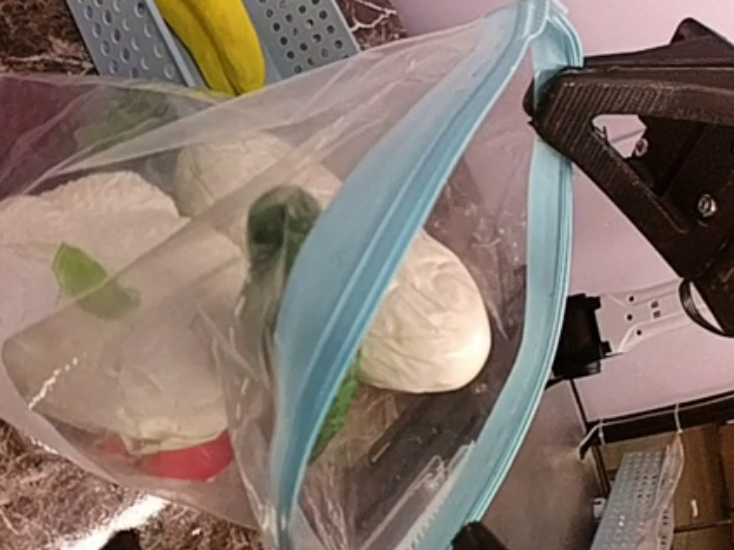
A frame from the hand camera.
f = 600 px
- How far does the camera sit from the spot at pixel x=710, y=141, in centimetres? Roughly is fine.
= 16
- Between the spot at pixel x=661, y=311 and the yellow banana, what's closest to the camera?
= yellow banana
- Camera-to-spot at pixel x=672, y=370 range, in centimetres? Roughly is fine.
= 80
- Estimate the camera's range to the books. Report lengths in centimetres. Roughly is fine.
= not visible
